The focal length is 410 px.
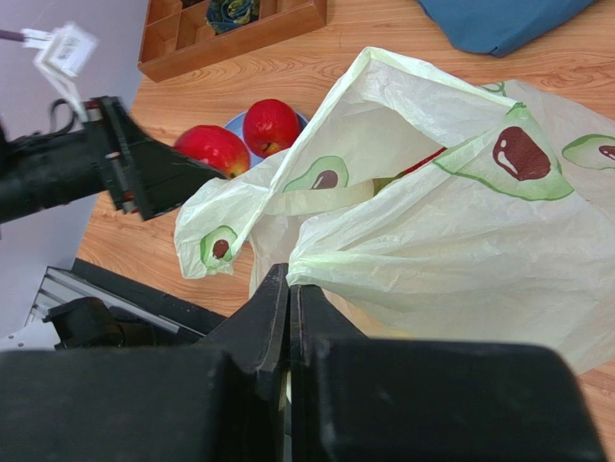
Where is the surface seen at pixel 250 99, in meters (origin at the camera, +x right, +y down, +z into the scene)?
(-0.090, -0.207, 0.645)

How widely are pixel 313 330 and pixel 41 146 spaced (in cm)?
33.0

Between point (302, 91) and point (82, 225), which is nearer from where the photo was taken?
point (302, 91)

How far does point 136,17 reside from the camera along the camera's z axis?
2.500 feet

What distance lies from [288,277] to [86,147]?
0.280 meters

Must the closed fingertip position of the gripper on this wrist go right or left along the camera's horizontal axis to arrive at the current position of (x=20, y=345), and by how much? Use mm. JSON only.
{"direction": "left", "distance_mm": 310}

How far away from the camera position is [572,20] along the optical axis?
1.517 ft

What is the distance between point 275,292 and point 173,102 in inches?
27.41

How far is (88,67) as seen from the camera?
716 mm

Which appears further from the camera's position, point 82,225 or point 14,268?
point 82,225

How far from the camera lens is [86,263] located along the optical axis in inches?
28.37

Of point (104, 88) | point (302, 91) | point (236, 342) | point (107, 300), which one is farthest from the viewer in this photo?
point (104, 88)

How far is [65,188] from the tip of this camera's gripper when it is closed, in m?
0.270

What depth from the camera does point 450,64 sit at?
51.2cm

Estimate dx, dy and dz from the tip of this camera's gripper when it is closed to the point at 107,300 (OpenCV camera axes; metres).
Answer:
(-0.325, 0.099, 0.520)

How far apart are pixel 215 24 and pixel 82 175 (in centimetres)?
42.2

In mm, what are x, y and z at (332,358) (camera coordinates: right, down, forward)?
(2, 11, 35)

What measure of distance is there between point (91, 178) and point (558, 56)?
0.494 meters

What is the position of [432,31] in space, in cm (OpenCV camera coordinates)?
(16.1, -25.6, 53.5)

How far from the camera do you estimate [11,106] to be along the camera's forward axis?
0.645 meters

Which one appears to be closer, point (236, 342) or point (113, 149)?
point (236, 342)

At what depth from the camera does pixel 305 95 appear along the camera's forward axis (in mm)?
598

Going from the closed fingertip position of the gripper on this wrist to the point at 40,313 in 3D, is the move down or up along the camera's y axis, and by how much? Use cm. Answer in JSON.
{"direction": "down", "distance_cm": 13.6}

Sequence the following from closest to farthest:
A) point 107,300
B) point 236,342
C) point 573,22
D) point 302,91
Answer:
point 236,342 < point 573,22 < point 302,91 < point 107,300

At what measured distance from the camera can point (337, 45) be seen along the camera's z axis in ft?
1.956

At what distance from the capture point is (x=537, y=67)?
0.466m

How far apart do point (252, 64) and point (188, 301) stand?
38.7cm
